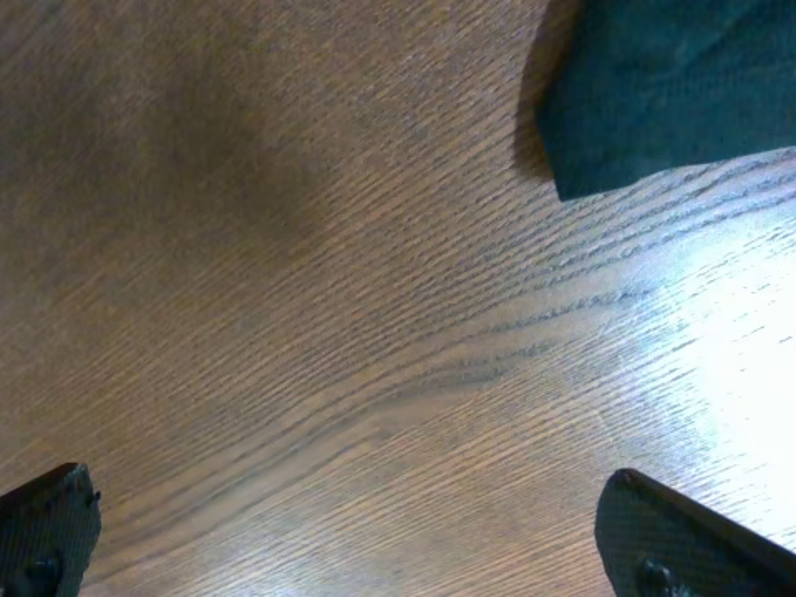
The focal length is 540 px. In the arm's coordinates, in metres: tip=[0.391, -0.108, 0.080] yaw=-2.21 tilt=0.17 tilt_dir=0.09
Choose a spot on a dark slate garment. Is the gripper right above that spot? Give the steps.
Dark slate garment: at (698, 83)
Where the gripper would land: (377, 323)
Gap right in the picture: about 0.084 m
Gap up in the picture: about 0.073 m
Picture right, in the arm's axes = (cos(yaw), sin(yaw)) = (cos(-2.21), sin(-2.21)) = (-0.597, -0.803)
Picture up, in the arm's axes = (-sin(yaw), cos(yaw)) = (0.803, -0.597)
Move = gap right * picture right + gap up * picture up = 0.084 * (-0.597, -0.803) + 0.073 * (0.803, -0.597) = (0.008, -0.111) m
New position = tip + move = (0.391, -0.108) + (0.008, -0.111) = (0.399, -0.219) m
Distance to move = sqrt(0.008^2 + (-0.111)^2) = 0.111 m
Lined up (within 0.02 m)? 0.111 >= 0.02, so no
